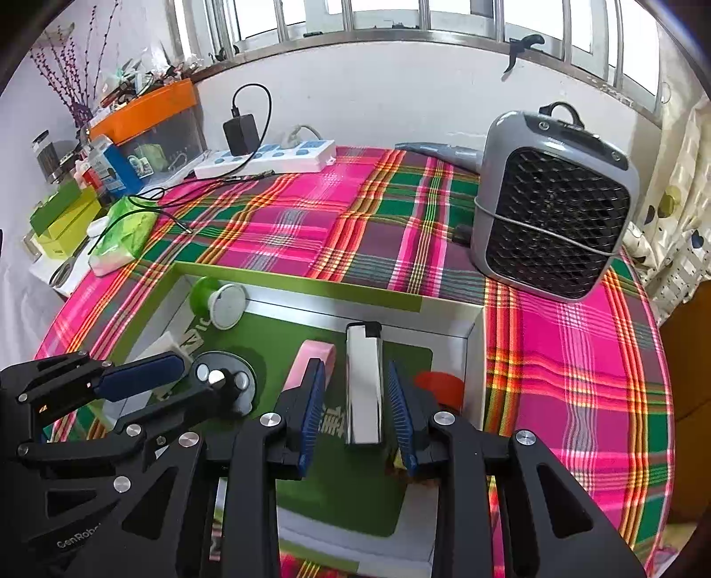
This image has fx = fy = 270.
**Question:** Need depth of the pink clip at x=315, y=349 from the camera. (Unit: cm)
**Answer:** roughly 15.0 centimeters

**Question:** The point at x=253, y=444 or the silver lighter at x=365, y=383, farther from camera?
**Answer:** the silver lighter at x=365, y=383

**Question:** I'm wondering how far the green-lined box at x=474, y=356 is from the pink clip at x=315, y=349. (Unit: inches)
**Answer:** roughly 3.5 inches

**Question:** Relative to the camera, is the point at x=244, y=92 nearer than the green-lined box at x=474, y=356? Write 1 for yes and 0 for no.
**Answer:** 0

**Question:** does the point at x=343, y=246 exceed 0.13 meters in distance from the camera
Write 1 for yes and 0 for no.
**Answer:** 1

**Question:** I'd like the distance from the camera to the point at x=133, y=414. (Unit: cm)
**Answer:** roughly 7.9 centimeters

